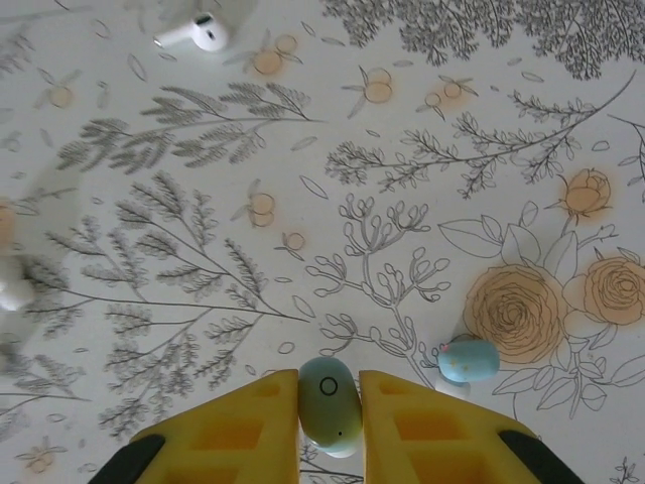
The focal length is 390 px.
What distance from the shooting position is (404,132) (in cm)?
16.0

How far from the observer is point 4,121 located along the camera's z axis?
16.6 centimetres

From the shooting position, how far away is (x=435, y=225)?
156 mm

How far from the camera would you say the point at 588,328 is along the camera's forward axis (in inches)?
5.91

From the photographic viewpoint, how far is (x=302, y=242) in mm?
157

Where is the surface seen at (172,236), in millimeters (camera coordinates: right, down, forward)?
(-62, -2, 159)

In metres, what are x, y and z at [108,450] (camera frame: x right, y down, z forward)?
(-0.085, 0.081, 0.152)

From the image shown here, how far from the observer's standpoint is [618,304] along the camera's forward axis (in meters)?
0.151

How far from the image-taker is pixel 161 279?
157 millimetres

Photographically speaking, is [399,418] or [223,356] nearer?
[399,418]

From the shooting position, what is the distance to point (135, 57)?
0.548 ft

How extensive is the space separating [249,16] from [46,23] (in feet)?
0.292

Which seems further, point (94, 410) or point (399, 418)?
point (94, 410)

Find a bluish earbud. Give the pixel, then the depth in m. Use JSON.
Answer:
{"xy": [331, 405], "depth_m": 0.087}

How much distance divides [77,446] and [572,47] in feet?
0.840

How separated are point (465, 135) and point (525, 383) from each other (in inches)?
3.92

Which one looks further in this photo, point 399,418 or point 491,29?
point 491,29

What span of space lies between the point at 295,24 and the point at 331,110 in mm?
41
